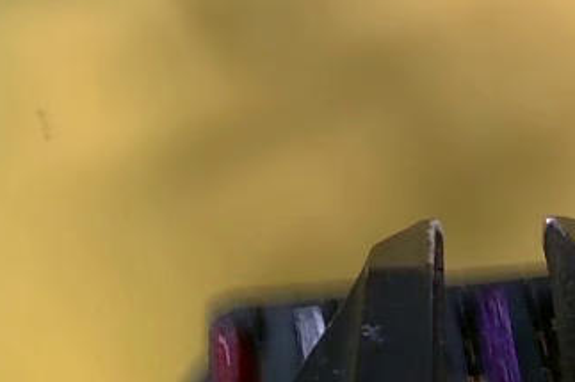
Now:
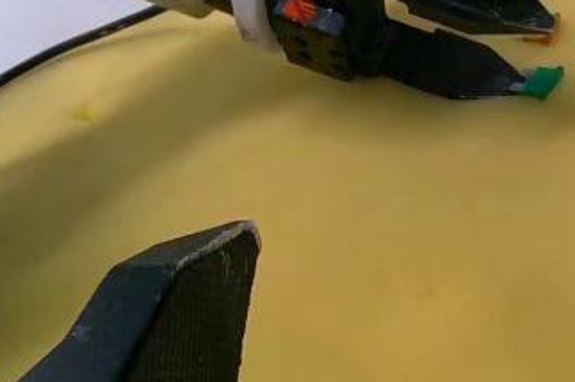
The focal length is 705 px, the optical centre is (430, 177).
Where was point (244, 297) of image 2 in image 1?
on the gripper
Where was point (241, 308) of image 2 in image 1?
on the gripper
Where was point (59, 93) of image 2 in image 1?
out of view
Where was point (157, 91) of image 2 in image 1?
out of view
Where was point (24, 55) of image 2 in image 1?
out of view
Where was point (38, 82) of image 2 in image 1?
out of view
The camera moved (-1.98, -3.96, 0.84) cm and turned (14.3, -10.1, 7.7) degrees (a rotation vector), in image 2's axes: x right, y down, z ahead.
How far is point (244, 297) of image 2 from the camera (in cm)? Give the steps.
Match in image 1: it moves with the camera, so can't triangulate
Estimated depth ≈ 9.9 cm
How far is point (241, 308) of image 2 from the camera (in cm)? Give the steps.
Match in image 1: it moves with the camera, so can't triangulate
Estimated depth ≈ 9.7 cm
